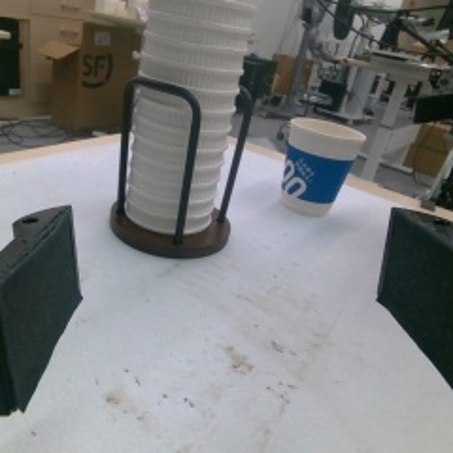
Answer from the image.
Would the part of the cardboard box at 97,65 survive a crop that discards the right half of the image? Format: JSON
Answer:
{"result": "yes"}
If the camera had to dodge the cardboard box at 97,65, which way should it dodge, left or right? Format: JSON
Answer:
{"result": "right"}
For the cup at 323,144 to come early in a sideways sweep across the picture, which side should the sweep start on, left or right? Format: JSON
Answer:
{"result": "right"}
